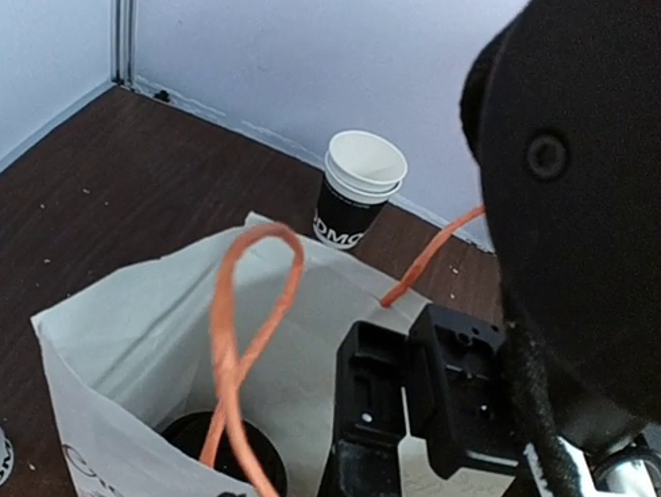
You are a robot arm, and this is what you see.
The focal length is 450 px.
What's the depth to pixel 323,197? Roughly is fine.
52 cm
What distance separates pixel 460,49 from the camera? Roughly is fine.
52 cm
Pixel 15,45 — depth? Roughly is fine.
45 cm
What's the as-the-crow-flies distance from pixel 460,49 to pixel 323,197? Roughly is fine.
26 cm
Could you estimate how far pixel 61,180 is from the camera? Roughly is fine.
50 cm
